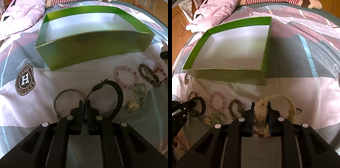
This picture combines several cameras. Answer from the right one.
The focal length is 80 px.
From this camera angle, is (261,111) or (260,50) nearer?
(261,111)

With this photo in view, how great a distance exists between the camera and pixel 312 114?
5.34 inches

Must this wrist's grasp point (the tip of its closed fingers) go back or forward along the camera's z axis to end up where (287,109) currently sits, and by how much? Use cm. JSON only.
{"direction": "forward", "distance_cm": 2.5}

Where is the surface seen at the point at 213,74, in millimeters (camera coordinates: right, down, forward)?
(-100, -23, 165)

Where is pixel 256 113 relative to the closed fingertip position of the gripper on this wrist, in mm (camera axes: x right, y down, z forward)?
(-10, -3, -39)

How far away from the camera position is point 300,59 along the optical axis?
0.617 ft

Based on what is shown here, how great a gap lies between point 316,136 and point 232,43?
0.323 metres

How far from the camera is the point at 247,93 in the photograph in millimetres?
184

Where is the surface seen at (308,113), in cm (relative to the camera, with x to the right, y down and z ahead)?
(11.6, 6.5, 13.9)

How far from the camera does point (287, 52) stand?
20.3 centimetres

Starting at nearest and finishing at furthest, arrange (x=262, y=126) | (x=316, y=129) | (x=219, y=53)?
(x=262, y=126) → (x=316, y=129) → (x=219, y=53)

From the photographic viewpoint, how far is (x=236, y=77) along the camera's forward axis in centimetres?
16.3

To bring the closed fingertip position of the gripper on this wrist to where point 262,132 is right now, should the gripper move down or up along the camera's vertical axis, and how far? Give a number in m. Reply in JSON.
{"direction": "down", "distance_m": 0.028}

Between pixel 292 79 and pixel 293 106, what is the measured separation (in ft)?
0.288

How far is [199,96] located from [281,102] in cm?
24.6

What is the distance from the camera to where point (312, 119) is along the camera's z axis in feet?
0.432

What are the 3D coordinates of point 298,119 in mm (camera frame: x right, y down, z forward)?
(90, 77, 140)

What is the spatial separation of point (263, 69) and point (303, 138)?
109mm

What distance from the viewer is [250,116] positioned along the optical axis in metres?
0.083

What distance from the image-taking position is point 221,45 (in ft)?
0.905

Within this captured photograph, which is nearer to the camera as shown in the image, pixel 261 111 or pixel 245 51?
pixel 261 111

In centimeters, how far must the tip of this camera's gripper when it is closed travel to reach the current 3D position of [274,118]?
5.3

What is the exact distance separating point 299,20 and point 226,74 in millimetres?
427

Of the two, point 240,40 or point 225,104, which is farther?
point 240,40

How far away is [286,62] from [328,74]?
0.446 ft

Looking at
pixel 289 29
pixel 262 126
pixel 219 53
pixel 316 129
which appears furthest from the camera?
pixel 219 53

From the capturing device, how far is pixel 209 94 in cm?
20.6
